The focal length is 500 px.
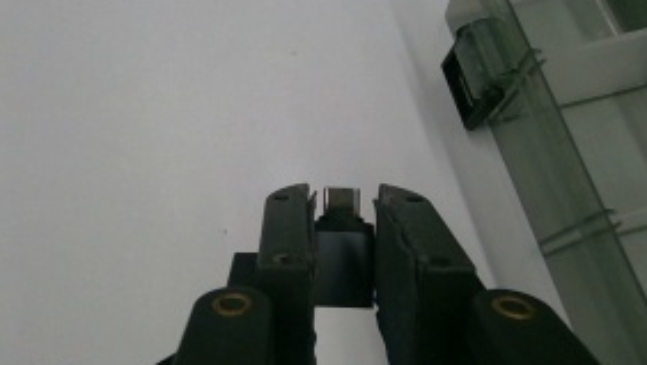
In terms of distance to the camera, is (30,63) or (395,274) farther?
(30,63)

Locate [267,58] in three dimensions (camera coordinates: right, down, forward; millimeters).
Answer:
(-22, -48, 191)

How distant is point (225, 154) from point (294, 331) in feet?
0.373

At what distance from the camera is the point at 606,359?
0.143m

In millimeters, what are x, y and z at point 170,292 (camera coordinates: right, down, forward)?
(-50, 36, 161)

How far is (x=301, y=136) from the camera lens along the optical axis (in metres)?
0.181

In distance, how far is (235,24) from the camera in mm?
196

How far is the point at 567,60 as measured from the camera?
0.488 ft

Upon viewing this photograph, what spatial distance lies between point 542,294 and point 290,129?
10.1 cm

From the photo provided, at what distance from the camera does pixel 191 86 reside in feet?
0.612

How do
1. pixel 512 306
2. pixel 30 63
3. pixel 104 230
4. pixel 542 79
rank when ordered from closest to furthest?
1. pixel 512 306
2. pixel 542 79
3. pixel 104 230
4. pixel 30 63

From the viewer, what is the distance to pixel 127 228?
16.8 cm

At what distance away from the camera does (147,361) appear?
15.4cm

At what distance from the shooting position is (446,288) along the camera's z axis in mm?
70

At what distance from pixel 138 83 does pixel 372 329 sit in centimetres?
12.4

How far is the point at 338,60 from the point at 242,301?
13.9 cm

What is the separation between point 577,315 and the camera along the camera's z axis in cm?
15.6

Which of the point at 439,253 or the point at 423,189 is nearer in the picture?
the point at 439,253

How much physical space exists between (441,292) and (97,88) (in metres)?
0.163

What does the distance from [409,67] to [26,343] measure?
0.539 ft

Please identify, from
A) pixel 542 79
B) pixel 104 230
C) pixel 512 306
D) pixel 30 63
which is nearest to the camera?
pixel 512 306

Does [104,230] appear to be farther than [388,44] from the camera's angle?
No

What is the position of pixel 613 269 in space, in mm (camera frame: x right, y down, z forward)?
(73, 22, 129)
